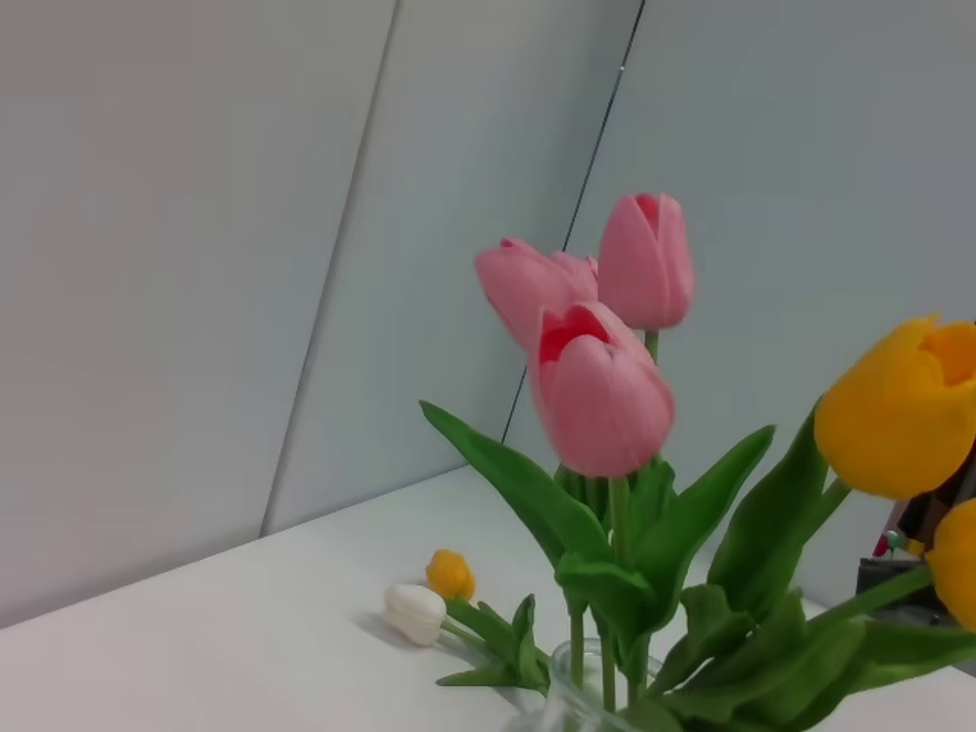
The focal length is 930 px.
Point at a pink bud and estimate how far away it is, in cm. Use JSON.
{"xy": [645, 260], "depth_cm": 32.0}
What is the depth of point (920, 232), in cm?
89.5
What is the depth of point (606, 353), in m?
0.223
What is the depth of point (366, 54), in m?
0.649
